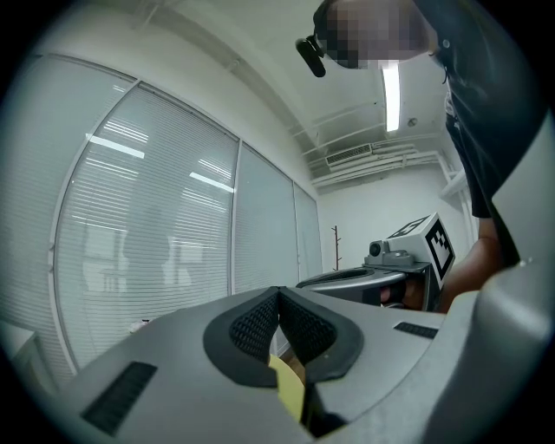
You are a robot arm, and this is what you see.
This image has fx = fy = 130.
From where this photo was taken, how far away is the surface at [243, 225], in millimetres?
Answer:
1118 mm.
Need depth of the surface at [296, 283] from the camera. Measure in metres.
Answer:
1.682 m.
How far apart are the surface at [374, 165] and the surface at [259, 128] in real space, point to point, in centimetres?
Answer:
223.6 cm.
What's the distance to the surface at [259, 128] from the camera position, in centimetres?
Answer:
153.9 cm.
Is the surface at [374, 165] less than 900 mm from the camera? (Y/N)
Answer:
N.
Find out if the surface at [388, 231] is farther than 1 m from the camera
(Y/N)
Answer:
Y.
